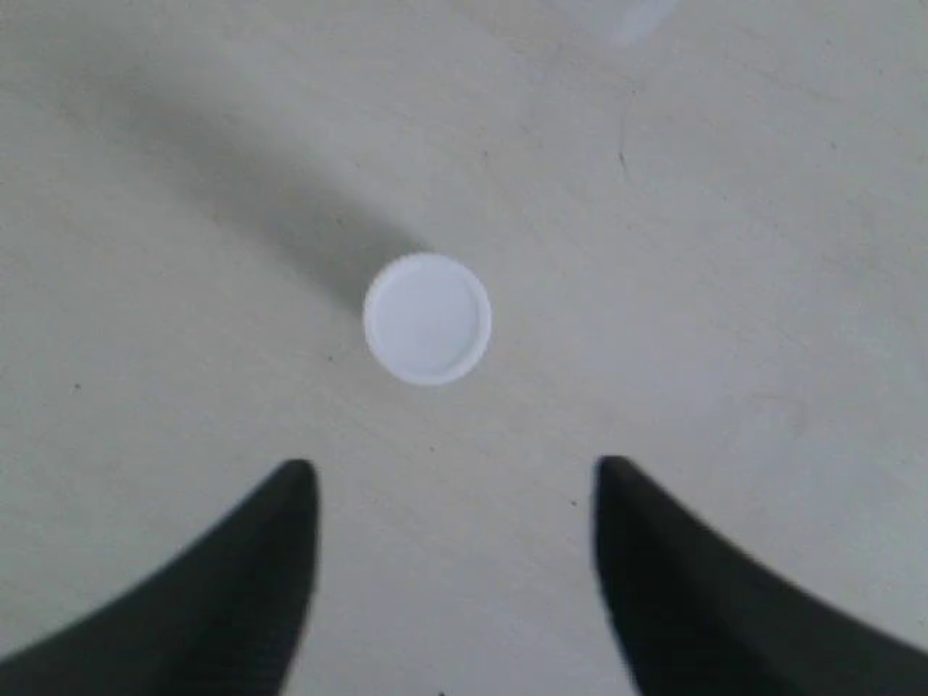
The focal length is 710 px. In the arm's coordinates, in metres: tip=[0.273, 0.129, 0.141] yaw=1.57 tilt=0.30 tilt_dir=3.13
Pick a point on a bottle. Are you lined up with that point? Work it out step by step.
Bottle: at (427, 318)
Where the gripper would land: (452, 381)
Gap right in the picture: about -0.008 m
Gap up in the picture: about 0.027 m
Picture right, in the arm's axes = (cos(yaw), sin(yaw)) = (cos(1.57), sin(1.57)) = (0.001, 1.000)
Picture up, in the arm's axes = (-sin(yaw), cos(yaw)) = (-1.000, 0.001)
Move = gap right * picture right + gap up * picture up = -0.008 * (0.001, 1.000) + 0.027 * (-1.000, 0.001) = (-0.027, -0.008) m
New position = tip + move = (0.273, 0.129) + (-0.027, -0.008) = (0.246, 0.121) m
Distance to move = sqrt((-0.027)^2 + (-0.008)^2) = 0.028 m
Lined up (within 0.02 m)? 0.028 >= 0.02, so no
